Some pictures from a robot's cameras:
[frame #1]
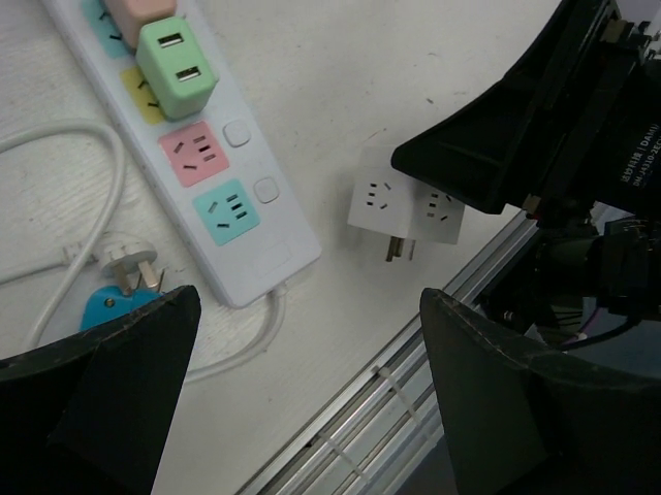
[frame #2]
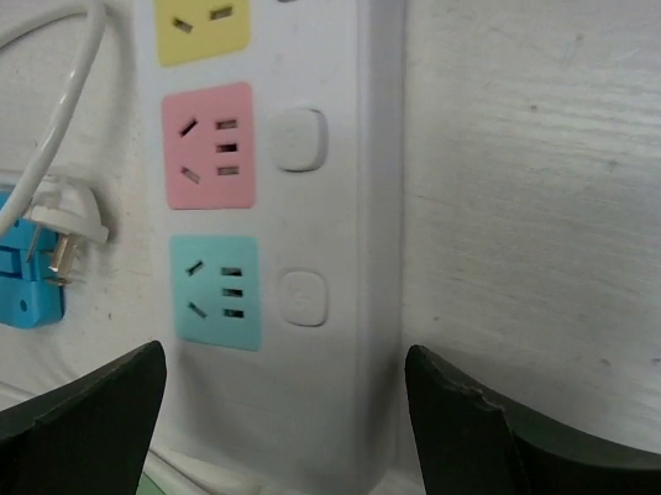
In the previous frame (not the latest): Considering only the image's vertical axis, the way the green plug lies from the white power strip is up.
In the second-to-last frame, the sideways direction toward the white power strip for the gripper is left.
